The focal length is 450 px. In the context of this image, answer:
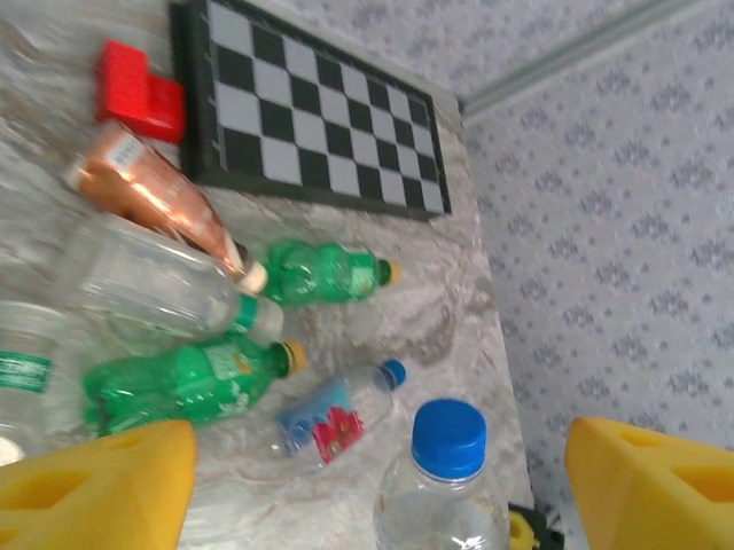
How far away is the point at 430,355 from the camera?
0.588m

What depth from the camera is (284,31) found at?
45.8cm

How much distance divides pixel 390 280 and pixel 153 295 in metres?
0.259

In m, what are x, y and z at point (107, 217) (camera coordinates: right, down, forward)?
(-0.168, -0.037, 0.282)

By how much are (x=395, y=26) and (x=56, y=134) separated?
0.461 meters

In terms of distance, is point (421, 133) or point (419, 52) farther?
point (419, 52)

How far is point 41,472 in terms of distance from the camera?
7.0 cm

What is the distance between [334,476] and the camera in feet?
1.437

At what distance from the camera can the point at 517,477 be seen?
68.0cm

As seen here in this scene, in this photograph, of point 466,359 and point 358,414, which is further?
point 466,359

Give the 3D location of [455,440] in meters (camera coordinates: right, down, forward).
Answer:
(0.032, 0.064, 0.174)

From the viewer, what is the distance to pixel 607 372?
703mm

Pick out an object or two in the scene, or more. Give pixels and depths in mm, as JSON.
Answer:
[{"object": "black-and-white checkerboard", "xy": [322, 115], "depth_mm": 472}, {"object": "red block", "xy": [139, 91], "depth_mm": 344}]

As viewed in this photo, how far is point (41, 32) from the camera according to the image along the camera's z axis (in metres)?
0.331

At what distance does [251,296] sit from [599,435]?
1.057 feet

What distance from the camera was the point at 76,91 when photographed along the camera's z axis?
340 mm

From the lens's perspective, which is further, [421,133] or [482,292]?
[482,292]

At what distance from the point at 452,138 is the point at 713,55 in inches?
14.45
